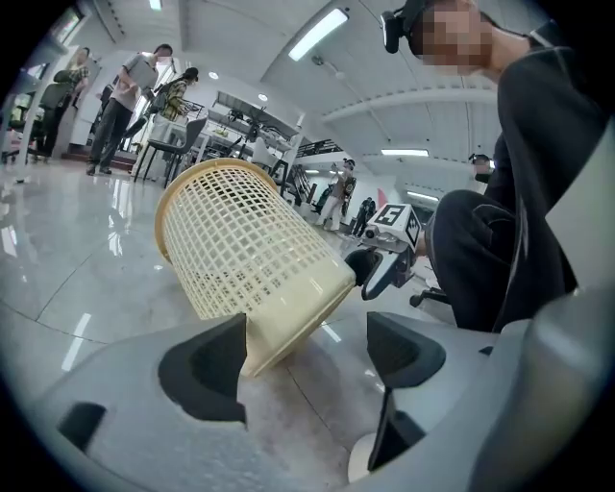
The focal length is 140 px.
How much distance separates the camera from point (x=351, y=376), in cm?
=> Looks like 24.1 centimetres.
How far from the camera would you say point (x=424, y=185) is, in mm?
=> 4341 millimetres.
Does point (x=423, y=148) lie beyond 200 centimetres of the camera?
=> Yes
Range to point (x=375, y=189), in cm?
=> That's 516.8 centimetres.
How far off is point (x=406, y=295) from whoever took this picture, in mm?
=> 777 millimetres.
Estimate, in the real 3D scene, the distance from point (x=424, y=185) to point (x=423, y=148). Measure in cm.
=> Estimated: 226.4 centimetres.
